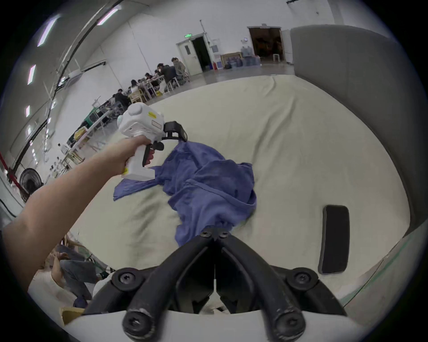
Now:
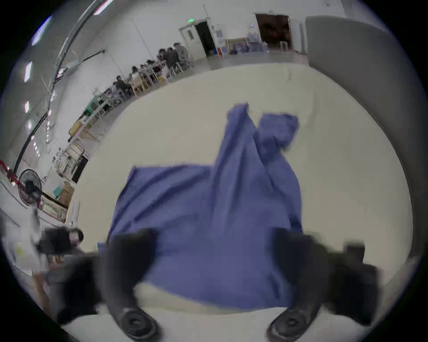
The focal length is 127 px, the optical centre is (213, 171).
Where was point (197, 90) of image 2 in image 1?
[191, 103]
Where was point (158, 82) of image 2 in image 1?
[156, 96]
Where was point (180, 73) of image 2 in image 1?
[177, 88]
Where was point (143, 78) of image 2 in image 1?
[141, 92]
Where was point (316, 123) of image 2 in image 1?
[291, 122]
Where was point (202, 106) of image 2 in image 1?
[195, 116]
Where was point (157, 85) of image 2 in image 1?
[155, 99]
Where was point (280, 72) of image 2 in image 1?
[265, 83]
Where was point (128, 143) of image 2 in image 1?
hidden
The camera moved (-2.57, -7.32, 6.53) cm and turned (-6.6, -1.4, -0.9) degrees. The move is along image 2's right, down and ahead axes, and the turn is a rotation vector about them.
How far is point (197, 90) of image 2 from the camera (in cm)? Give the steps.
Match in image 1: (191, 103)
Lens distortion: too large to triangulate
Depth ≈ 67.9 cm
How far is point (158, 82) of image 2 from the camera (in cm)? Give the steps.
Match in image 1: (156, 96)
Lens distortion: too large to triangulate
Depth ≈ 394.6 cm
